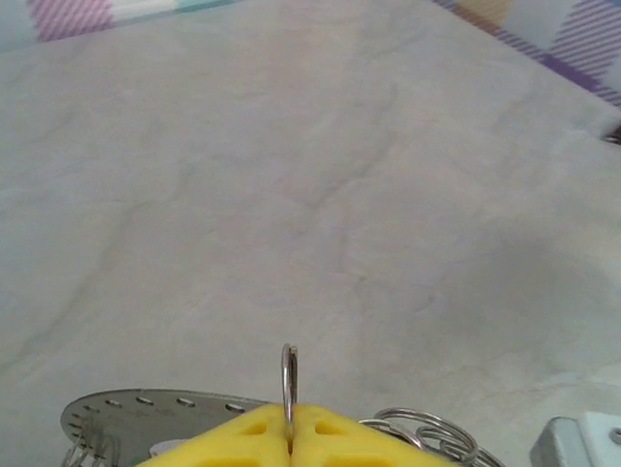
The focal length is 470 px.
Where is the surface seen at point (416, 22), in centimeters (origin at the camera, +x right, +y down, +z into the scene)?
(15.1, -30.1, 69.0)

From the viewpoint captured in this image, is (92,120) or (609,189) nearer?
(92,120)

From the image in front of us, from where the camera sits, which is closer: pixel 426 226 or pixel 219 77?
pixel 426 226

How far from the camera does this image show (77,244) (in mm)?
335

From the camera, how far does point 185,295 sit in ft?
1.063

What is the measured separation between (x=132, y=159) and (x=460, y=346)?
0.307m

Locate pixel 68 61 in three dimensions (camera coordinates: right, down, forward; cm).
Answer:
(-25.2, -17.9, 48.2)

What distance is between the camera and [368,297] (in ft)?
1.156

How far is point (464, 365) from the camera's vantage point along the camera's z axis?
0.328 metres

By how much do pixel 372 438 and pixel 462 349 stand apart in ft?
0.930

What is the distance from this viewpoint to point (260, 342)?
31.1cm

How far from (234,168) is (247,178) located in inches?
0.64

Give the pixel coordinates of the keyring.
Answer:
(156, 406)

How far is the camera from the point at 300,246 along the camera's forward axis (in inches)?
14.66

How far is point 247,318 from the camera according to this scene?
322 mm

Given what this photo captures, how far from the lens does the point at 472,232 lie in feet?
1.378

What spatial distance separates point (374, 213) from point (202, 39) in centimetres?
31.6

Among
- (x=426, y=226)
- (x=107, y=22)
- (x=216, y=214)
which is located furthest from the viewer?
(x=107, y=22)
